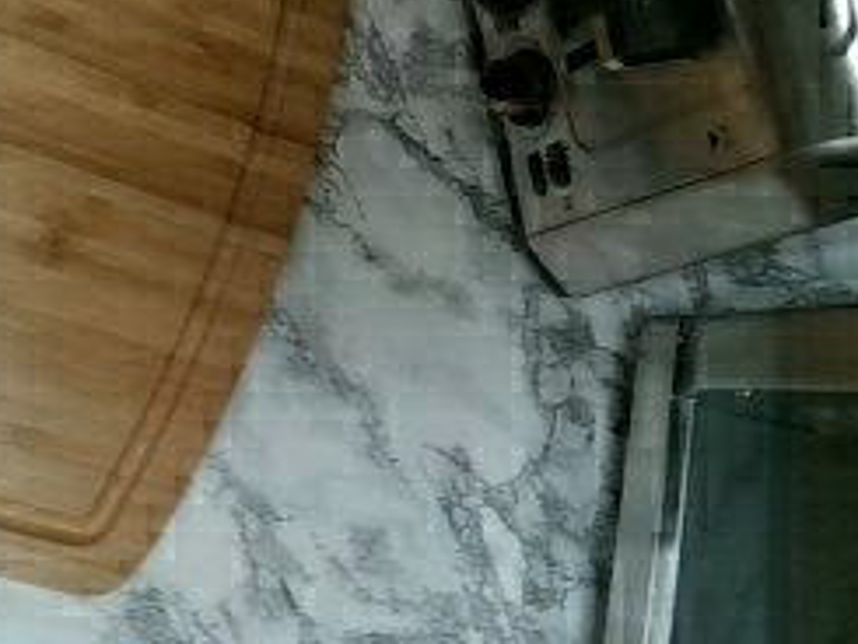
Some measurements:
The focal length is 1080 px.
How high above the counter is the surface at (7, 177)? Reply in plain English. The surface at (7, 177) is 2cm above the counter.
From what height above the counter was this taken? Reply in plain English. The lens's height over the counter is 40cm.
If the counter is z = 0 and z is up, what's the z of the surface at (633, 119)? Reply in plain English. Relative to the counter, the height of the surface at (633, 119) is 11cm.
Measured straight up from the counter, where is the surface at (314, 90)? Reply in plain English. The surface at (314, 90) is 2cm above the counter.
